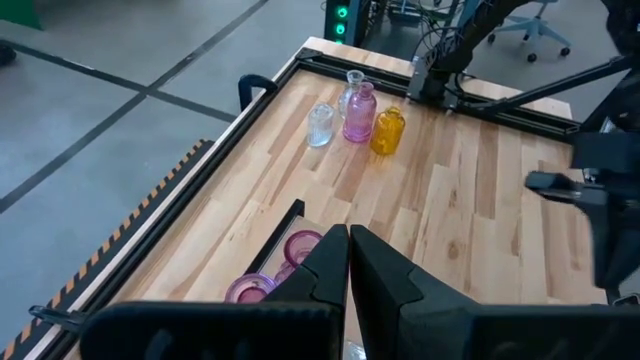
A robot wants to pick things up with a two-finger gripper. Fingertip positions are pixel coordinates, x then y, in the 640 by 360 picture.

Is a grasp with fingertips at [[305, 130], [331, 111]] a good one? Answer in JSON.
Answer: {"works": true}

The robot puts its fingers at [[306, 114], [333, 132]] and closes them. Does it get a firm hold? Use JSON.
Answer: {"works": true}

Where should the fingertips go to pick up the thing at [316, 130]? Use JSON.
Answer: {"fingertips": [[301, 123], [338, 117]]}

